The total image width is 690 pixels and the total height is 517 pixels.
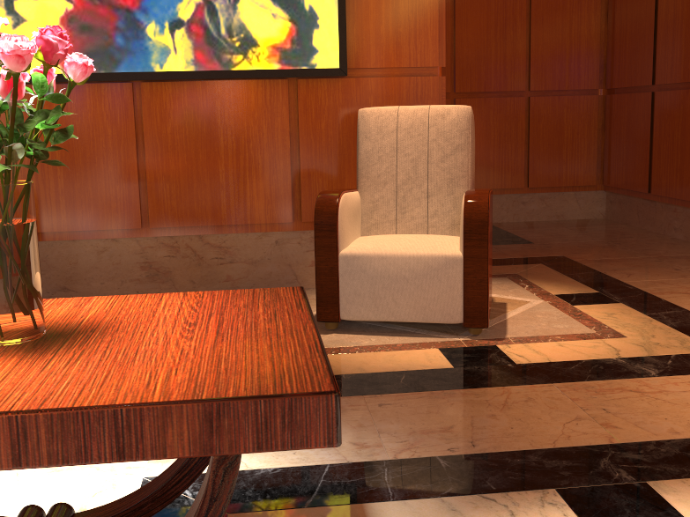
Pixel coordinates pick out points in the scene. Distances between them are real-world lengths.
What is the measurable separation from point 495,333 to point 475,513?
5.06ft

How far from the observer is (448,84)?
6323 millimetres

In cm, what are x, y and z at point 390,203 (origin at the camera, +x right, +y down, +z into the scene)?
(21, -26, 365)

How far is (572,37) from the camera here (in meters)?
6.38

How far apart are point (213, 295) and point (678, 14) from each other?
188 inches

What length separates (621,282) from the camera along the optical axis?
167 inches

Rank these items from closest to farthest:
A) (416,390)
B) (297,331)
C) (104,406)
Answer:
(104,406), (297,331), (416,390)

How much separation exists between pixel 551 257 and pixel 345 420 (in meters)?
2.94

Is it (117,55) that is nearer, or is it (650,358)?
(650,358)

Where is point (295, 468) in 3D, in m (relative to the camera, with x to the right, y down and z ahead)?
(-0.13, 0.56, 2.09)

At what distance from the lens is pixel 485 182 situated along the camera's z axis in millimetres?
6510

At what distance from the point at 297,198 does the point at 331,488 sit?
2378 mm

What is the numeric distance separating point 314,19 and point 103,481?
2.65 meters

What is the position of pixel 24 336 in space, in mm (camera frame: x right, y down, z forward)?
(-575, 141, 1396)

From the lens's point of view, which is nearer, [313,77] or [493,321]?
[493,321]

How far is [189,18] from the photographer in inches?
152

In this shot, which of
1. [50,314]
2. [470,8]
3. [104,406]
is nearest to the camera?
[104,406]

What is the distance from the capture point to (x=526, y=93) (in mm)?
6443

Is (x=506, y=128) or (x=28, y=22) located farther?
(x=506, y=128)

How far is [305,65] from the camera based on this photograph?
13.0 feet

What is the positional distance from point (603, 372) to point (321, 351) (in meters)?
1.78

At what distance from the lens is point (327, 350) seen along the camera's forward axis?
3.13m

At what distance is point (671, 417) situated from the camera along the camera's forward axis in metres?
2.39
